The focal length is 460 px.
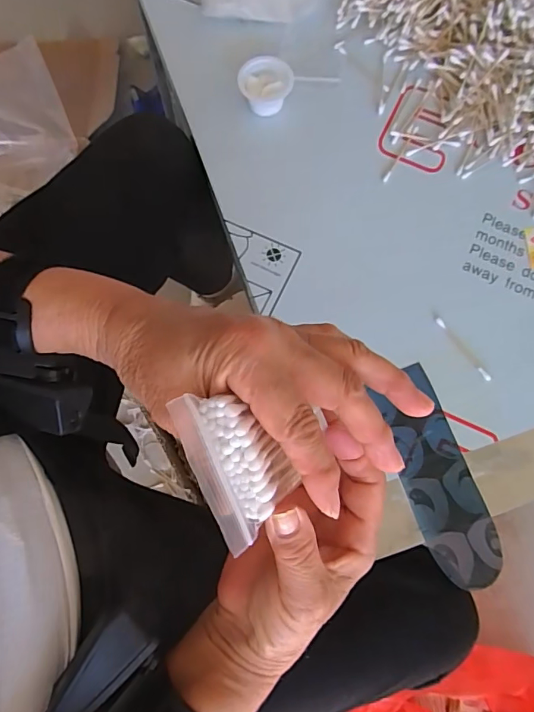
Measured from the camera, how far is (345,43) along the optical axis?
20.28 inches

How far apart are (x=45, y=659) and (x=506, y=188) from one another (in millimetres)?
545

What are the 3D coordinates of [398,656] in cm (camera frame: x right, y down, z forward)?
(10.0, 22.9, 33.8)

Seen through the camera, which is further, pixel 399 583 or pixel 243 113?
pixel 243 113

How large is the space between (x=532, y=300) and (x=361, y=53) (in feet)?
1.057

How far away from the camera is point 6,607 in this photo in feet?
0.772

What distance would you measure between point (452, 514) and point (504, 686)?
1.397 feet

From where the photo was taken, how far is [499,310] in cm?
44.4

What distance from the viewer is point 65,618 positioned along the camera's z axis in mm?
259

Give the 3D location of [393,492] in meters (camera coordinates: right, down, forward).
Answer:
(0.111, 0.120, 0.398)

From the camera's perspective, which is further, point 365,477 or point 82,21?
point 82,21

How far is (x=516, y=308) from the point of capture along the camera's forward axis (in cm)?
44.5

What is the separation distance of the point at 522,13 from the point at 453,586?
0.519 metres

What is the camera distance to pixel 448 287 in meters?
0.448

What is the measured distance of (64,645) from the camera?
257 millimetres

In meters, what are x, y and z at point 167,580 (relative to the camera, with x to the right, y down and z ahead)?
(-0.075, 0.170, 0.336)

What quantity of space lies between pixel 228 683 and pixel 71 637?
0.102 metres

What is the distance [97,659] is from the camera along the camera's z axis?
22.8 cm

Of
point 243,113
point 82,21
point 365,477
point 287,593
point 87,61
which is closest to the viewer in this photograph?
point 287,593

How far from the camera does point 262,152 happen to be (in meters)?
0.510

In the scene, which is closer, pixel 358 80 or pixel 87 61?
pixel 358 80

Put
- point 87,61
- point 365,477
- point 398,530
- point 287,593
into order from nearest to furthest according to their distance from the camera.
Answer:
point 287,593 → point 365,477 → point 398,530 → point 87,61

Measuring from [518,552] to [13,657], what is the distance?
0.834 metres
